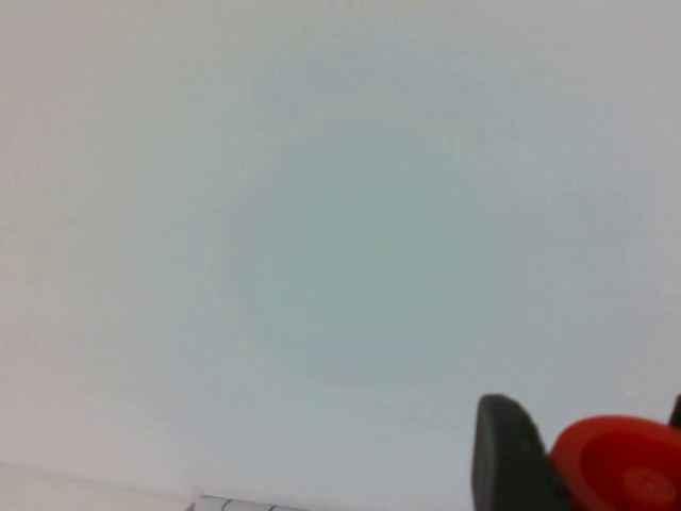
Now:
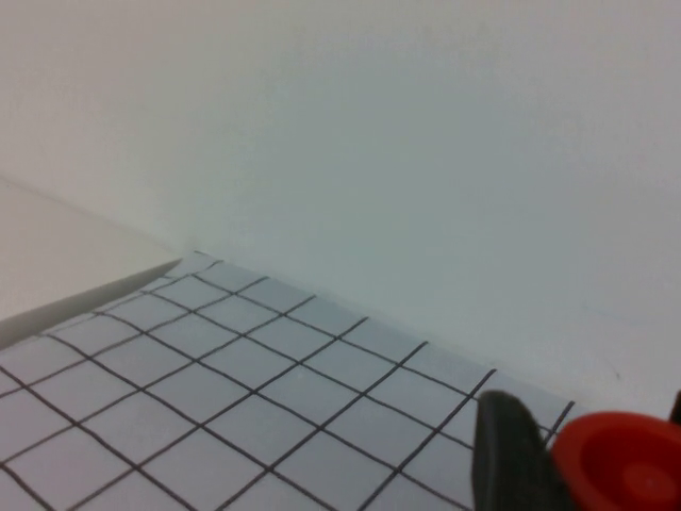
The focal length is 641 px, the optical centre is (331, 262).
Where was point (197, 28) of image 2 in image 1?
[155, 318]
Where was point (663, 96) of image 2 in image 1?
[528, 308]
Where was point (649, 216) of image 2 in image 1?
[554, 388]
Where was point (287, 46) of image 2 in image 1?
[235, 319]
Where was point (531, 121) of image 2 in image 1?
[443, 340]
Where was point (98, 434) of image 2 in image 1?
out of view
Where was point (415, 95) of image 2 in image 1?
[349, 336]
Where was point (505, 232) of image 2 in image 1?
[456, 418]
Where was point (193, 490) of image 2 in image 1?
out of view
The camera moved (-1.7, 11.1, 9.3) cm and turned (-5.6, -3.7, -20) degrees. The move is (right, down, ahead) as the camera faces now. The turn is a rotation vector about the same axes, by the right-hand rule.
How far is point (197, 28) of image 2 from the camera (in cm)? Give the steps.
Match in image 1: (155, 318)
Lens distortion: small
Without the rotation = (155, 318) rotated by (5.6, 3.7, 20) degrees = (200, 201)
Shift in y = 201 - 28 = 173 px
Pixels from centre = 201 - 262 = -61 px
Depth = (focal length · move down - pixels from centre · move ahead) / shift = (641 · 11.1 - (-61) · 9.3) / 173 = (7115.1 - (-567.3)) / 173 = 7682.4 / 173 = 44.4 cm
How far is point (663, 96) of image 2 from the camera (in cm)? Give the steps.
Match in image 1: (528, 308)
Lens distortion: small
Without the rotation = (528, 308) rotated by (5.6, 3.7, 20) degrees = (554, 320)
Shift in y = 320 - 96 = 224 px
Pixels from centre = 320 - 262 = 58 px
Depth = (focal length · move down - pixels from centre · move ahead) / shift = (641 · 11.1 - 58 · 9.3) / 224 = (7115.1 - 539.4) / 224 = 6575.7 / 224 = 29.4 cm
